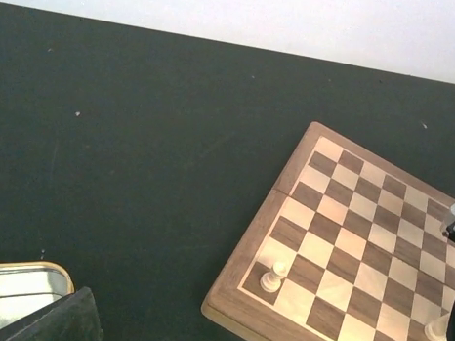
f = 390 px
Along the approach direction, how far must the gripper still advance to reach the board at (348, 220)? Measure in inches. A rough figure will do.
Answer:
The board at (348, 220) is 11 inches ahead.
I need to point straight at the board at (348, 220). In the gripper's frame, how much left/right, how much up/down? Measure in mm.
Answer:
It's 73 millimeters to the right and 136 millimeters down.
